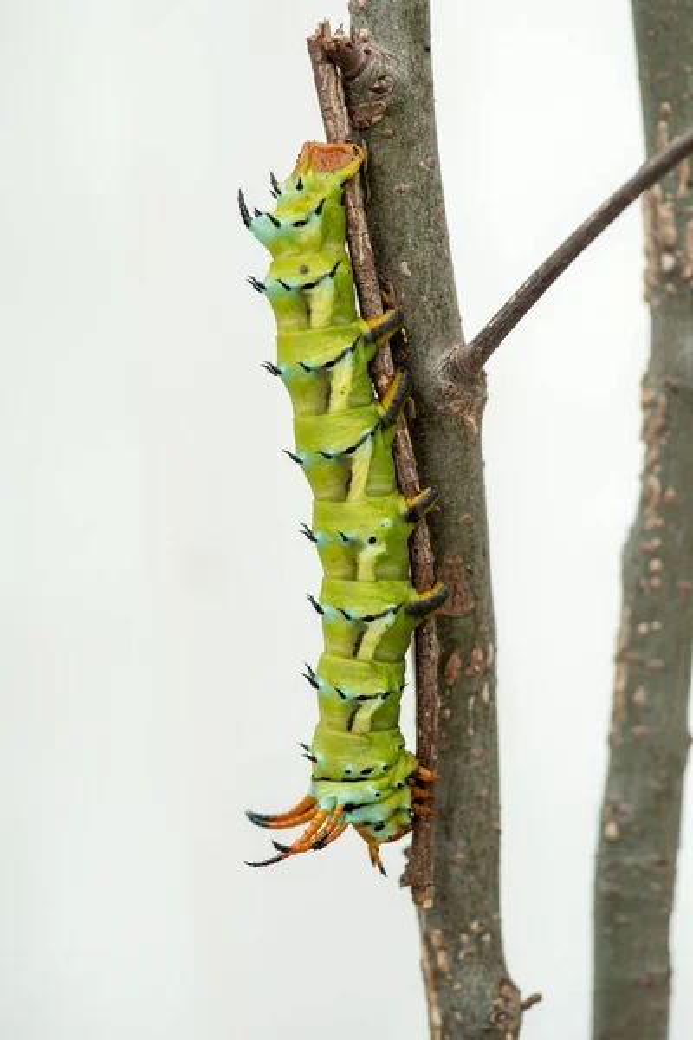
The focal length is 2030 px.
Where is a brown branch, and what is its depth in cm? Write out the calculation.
Location: (399, 451)
Edges: (323, 21), (433, 895)
Apparent size = √((433 − 323)² + (895 − 21)²) = 881 px
True size ≈ 15.4 cm
Depth = focal length × true size / apparent size = 2030 × 15.4 / 881 = 35.5 cm
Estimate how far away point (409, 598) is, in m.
0.36
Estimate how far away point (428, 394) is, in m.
0.35
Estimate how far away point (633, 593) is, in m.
0.42
